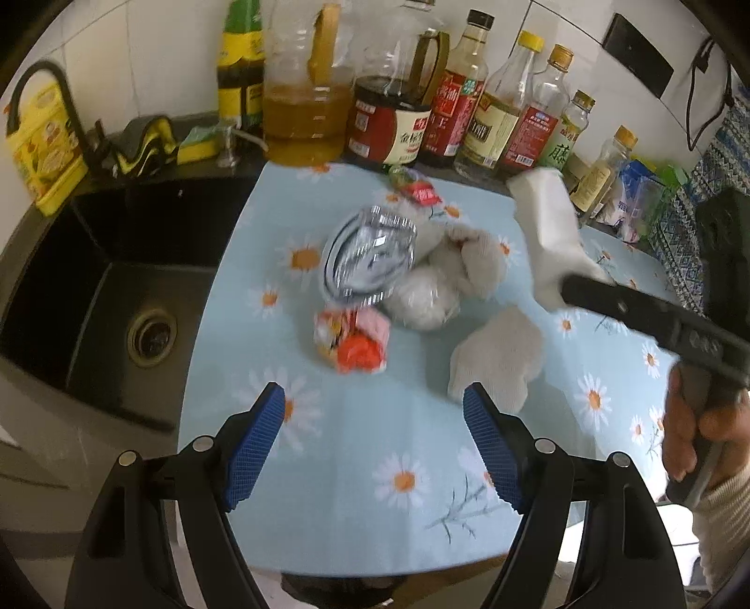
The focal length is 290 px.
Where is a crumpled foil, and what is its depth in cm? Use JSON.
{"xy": [370, 255], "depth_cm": 17.2}
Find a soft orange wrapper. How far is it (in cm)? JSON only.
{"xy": [354, 339], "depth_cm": 18.4}
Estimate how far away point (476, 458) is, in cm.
19.2
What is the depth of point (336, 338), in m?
0.186
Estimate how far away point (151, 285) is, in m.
0.410
